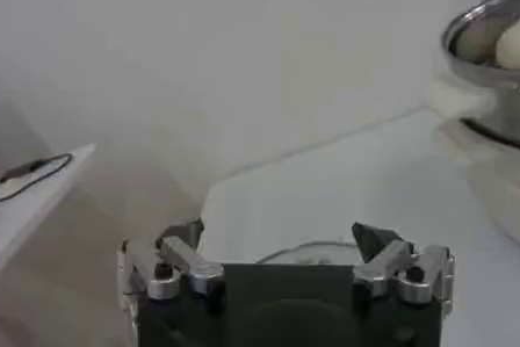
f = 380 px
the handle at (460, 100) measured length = 6.1 centimeters
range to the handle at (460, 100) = 34.1 centimeters
